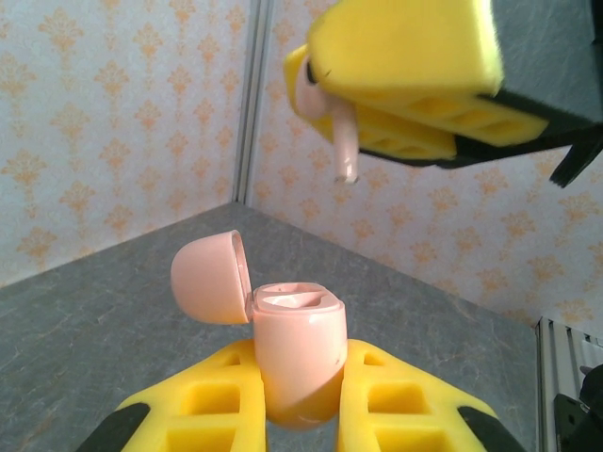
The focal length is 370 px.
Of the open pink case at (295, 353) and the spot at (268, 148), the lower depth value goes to the open pink case at (295, 353).
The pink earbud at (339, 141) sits 9 centimeters from the camera.
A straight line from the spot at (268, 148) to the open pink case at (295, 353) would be 87 centimeters long.
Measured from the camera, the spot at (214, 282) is 7 centimeters away.
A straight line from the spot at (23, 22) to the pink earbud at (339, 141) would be 57 centimeters long.
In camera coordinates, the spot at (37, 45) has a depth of 49 centimeters.
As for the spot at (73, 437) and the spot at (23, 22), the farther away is the spot at (23, 22).
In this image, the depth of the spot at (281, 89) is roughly 85 centimeters.
